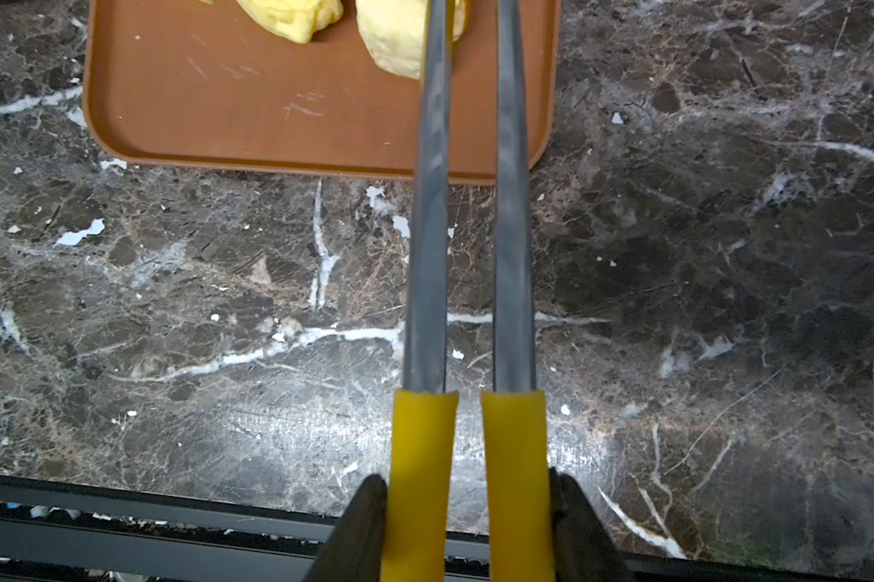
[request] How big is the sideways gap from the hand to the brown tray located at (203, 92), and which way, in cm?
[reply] left by 16 centimeters
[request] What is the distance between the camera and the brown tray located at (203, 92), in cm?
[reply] 24 centimeters
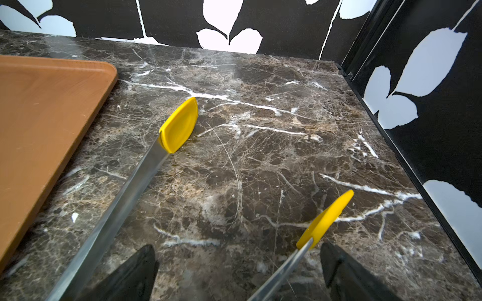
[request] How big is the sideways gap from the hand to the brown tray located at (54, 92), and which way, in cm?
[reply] left by 25 centimeters
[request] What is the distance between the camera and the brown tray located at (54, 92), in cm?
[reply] 23 centimeters
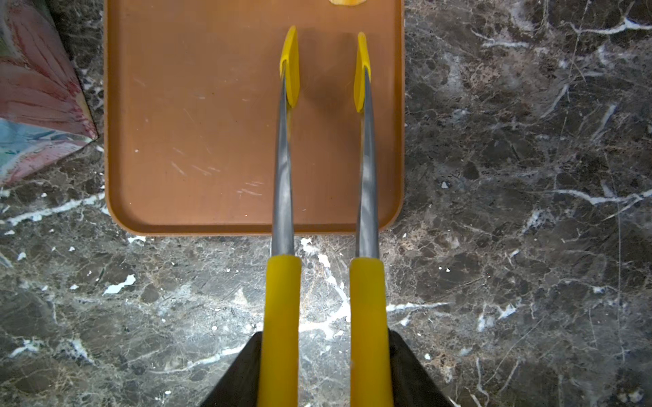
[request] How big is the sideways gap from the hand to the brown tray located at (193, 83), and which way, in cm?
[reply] left by 12 centimeters
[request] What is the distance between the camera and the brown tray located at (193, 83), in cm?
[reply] 22 centimeters
